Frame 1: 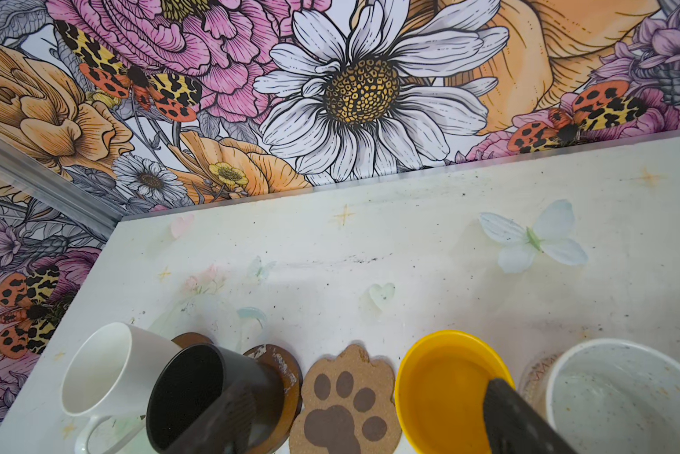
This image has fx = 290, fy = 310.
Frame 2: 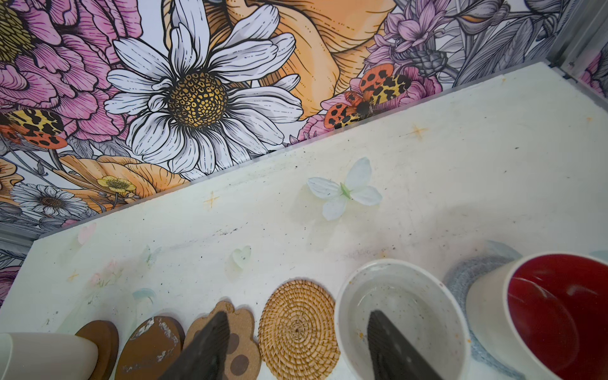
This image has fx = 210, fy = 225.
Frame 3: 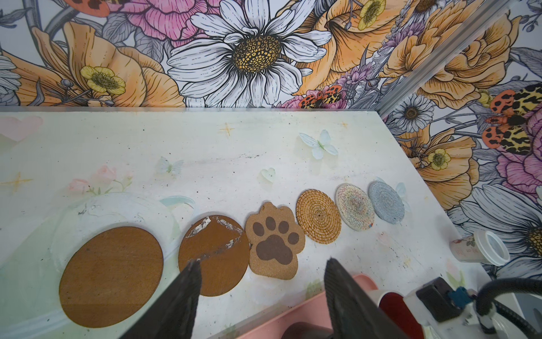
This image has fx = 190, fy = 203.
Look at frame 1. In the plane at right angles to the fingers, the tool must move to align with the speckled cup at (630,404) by 21.5 cm to the right and 14.0 cm down.
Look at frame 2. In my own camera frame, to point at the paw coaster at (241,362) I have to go down.
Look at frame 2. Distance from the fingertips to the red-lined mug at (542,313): 25.9 cm.
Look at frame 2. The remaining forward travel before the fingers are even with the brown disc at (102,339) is 15.0 cm.
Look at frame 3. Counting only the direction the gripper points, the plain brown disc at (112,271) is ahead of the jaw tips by 10.6 cm.
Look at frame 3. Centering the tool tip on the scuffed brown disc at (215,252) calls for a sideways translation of 7.4 cm to the left.
